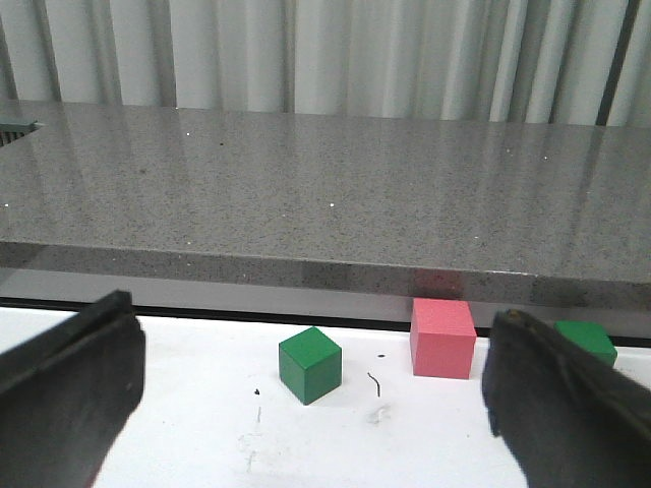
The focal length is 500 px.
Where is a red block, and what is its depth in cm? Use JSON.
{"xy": [441, 336], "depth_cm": 51.9}
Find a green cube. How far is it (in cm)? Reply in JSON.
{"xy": [308, 356], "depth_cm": 50.2}
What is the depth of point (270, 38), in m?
1.082
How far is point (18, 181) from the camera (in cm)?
77.1
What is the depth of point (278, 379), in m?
0.540
